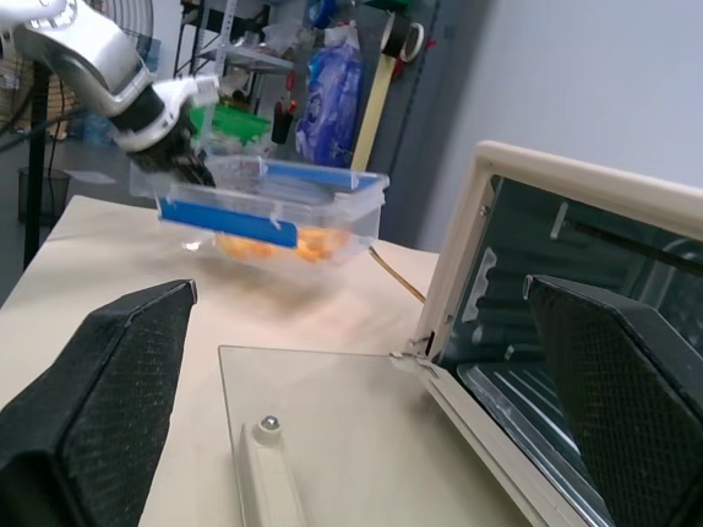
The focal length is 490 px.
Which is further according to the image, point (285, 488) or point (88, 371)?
point (285, 488)

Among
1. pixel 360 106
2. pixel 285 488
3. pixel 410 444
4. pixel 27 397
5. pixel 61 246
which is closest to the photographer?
pixel 27 397

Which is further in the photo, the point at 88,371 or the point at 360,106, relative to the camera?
the point at 360,106

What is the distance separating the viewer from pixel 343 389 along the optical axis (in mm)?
345

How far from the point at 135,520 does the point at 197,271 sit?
0.427 m

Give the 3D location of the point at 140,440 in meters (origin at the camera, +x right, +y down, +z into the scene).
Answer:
(-0.032, 0.027, 0.073)

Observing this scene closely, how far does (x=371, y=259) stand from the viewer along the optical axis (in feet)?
2.233

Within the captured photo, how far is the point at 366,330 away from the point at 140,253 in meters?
0.241

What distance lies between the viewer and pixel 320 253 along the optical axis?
0.401m

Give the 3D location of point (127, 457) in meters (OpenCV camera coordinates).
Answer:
(-0.032, 0.028, 0.069)

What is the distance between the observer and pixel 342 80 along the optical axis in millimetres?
1149

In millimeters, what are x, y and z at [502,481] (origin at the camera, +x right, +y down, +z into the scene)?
(75, 108, 242)

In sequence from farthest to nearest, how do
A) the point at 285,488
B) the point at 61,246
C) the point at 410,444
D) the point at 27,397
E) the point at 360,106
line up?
the point at 360,106, the point at 61,246, the point at 410,444, the point at 285,488, the point at 27,397

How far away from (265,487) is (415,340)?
0.159 m

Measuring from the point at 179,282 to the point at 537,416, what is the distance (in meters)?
0.272

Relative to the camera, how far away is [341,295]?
0.518 meters

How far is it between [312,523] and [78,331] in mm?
195

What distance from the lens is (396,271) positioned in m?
0.650

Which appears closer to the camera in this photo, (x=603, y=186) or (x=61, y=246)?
(x=603, y=186)

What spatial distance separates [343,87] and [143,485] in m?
1.171

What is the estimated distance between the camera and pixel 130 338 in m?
0.071

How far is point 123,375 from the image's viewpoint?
69mm

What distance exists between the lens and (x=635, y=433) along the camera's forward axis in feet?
0.223
